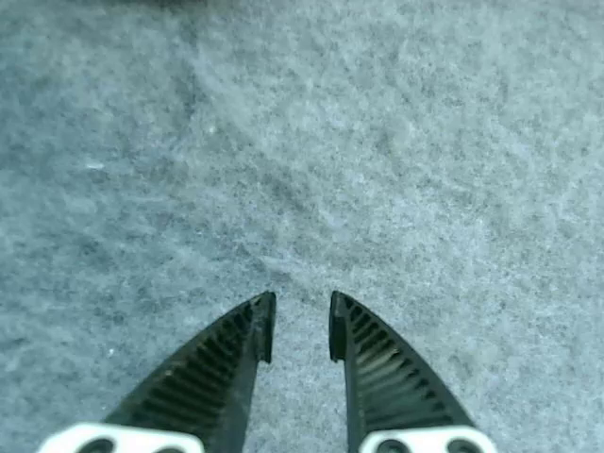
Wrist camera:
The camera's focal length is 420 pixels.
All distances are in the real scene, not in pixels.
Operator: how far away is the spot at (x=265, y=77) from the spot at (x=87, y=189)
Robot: approx. 6.9 centimeters
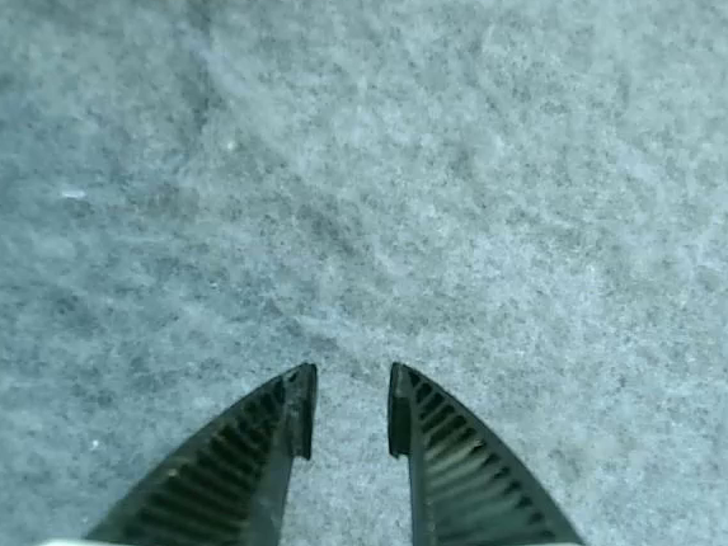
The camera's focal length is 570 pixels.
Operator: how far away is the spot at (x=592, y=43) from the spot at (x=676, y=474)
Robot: approx. 13.2 centimeters
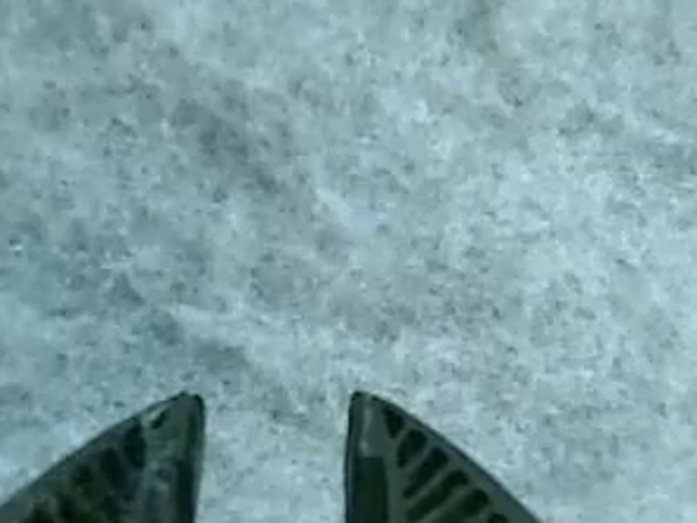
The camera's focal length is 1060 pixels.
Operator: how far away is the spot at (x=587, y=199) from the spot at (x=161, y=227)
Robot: approx. 6.5 centimeters
